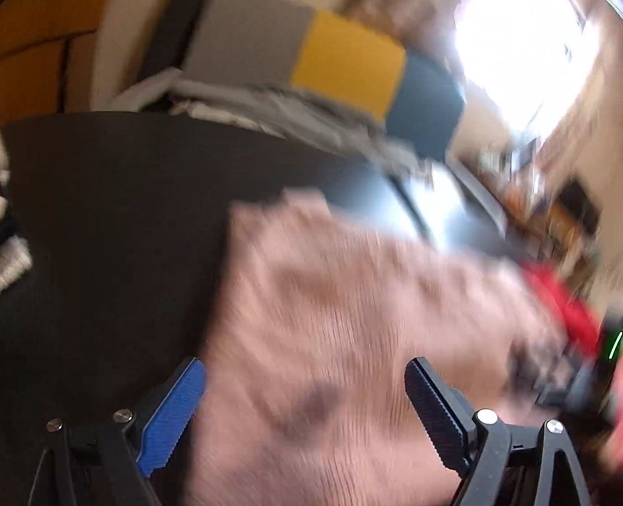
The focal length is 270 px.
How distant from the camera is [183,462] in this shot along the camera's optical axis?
0.339 feet

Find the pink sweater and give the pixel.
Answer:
[347, 335]

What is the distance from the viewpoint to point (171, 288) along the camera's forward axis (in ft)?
0.597

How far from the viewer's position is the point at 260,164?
367 mm

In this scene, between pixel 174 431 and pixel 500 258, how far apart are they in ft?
2.182

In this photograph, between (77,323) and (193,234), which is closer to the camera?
(77,323)

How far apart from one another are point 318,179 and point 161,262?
261mm

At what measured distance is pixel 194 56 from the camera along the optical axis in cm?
71.7

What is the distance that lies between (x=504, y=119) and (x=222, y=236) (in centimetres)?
197.5

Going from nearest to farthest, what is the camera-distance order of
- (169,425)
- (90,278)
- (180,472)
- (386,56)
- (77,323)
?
(169,425) < (180,472) < (77,323) < (90,278) < (386,56)

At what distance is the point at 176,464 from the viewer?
0.102 metres

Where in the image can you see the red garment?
(569, 309)

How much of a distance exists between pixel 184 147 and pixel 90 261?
22.9 centimetres

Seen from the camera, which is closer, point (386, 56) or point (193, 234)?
point (193, 234)

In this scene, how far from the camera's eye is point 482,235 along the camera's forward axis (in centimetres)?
56.4

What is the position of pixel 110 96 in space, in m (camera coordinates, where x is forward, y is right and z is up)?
(0.858, -0.908, 0.758)

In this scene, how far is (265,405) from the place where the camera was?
135 mm

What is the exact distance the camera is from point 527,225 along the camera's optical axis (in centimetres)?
128.0

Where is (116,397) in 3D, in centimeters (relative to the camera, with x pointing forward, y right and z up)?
(11.3, -11.4, -8.1)
